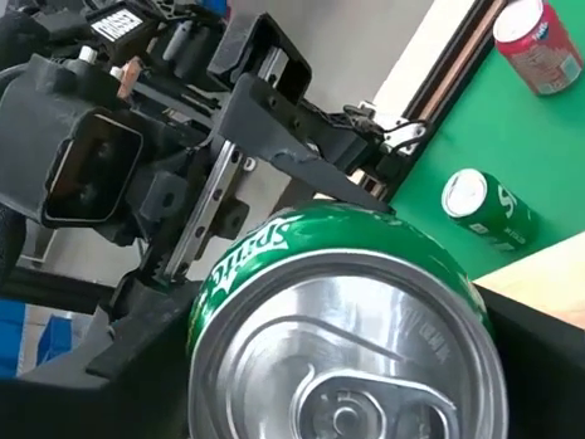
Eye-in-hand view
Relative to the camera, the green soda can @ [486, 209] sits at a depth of 43 centimetres.
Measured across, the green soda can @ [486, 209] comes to 6 centimetres.
